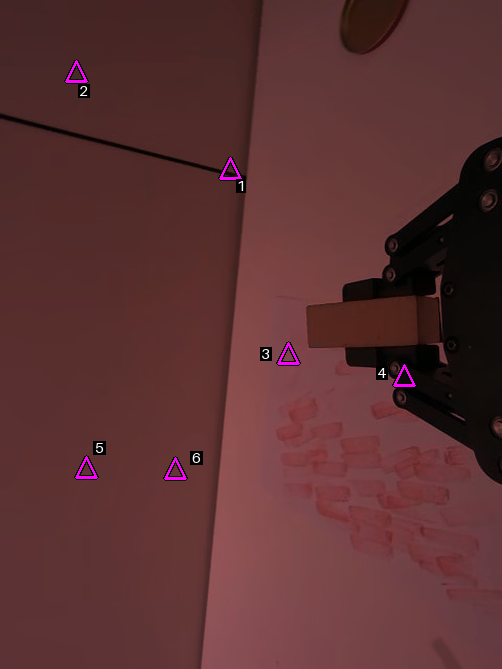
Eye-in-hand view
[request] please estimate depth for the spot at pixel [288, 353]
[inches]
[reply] roughly 15.9 inches
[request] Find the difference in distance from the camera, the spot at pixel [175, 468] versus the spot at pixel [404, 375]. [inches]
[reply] roughly 13.5 inches
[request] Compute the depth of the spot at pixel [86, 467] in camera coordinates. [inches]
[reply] roughly 16.6 inches
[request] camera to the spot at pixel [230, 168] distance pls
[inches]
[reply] roughly 17.9 inches
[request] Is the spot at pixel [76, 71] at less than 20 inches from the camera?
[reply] yes
